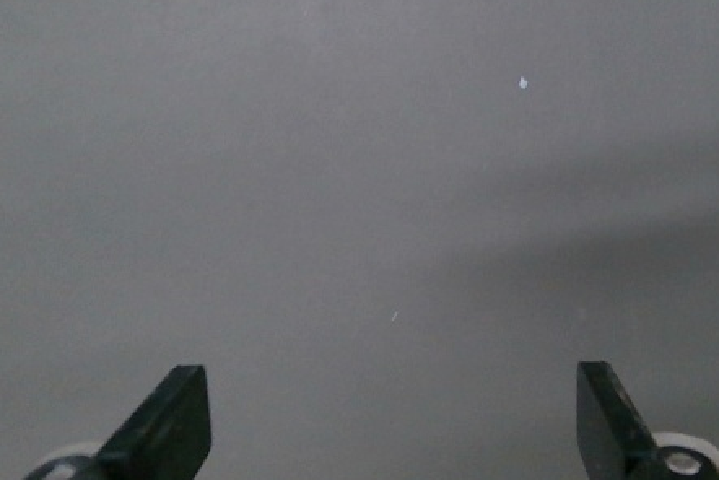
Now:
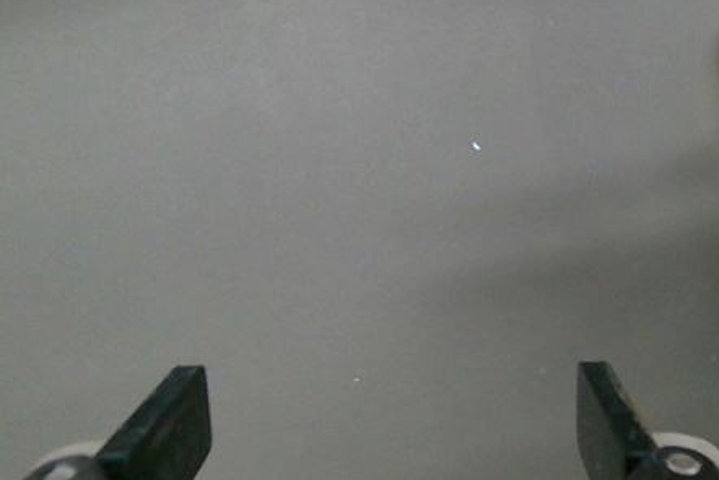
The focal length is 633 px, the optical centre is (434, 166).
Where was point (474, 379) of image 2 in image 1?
[512, 321]
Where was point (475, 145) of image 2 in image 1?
[523, 81]
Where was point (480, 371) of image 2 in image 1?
[519, 314]
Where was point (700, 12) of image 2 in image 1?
out of view
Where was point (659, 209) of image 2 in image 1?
[711, 153]
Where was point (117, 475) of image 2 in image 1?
on the gripper
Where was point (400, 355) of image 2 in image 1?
[439, 294]
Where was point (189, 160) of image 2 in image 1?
[232, 91]
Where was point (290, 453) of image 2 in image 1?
[326, 387]
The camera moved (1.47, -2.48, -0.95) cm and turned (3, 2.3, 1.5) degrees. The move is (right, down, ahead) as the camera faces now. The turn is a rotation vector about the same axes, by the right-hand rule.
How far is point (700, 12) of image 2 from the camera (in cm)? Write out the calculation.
In image 1: out of view, so can't triangulate
Depth by eye ≈ 50.3 cm
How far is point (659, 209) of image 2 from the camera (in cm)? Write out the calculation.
In image 1: (711, 153)
Lens distortion: small
With the camera's turn undone = (711, 153) rotated by (-3, -2.3, -1.5) degrees = (681, 179)
Shift in y = 179 − 209 = -30 px
Pixels from centre = 179 − 166 = 13 px
Depth = (focal length × move down − pixels from centre × move ahead) / shift = (633 × (-2.48) − 13 × (-0.95)) / (-30) = (-1569.84 − (-12.35)) / (-30) = -1557.49 / (-30) = 51.9 cm
